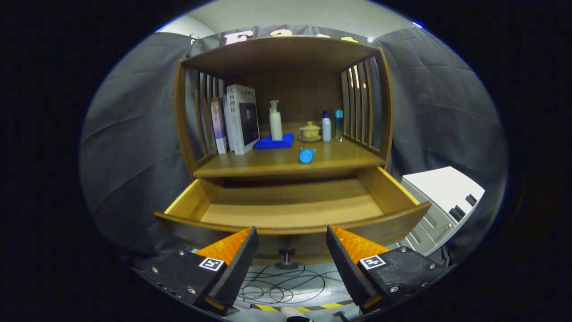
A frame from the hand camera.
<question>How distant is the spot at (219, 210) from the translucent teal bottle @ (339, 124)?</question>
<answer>21in</answer>
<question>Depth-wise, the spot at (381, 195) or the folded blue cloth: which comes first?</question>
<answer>the spot at (381, 195)</answer>
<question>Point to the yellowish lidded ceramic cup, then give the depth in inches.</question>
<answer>(310, 132), 20in</answer>
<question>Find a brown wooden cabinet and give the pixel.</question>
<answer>(286, 112)</answer>
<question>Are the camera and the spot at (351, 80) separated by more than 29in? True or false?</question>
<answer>false</answer>
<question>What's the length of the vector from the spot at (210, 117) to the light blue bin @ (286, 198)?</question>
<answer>not in view</answer>
